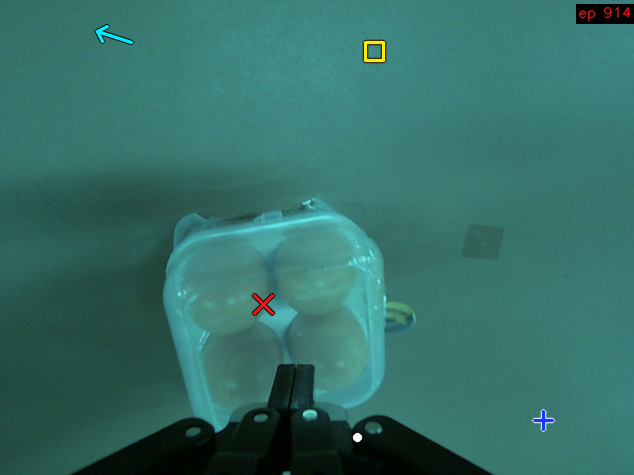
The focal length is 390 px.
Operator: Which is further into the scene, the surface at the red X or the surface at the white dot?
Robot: The surface at the red X.
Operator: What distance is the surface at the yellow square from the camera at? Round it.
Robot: 21 cm.
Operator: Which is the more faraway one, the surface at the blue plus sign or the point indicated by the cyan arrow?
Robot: The surface at the blue plus sign.
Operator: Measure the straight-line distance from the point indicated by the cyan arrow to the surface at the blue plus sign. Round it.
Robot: 42 cm.
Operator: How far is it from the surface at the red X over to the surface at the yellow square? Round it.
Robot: 15 cm.
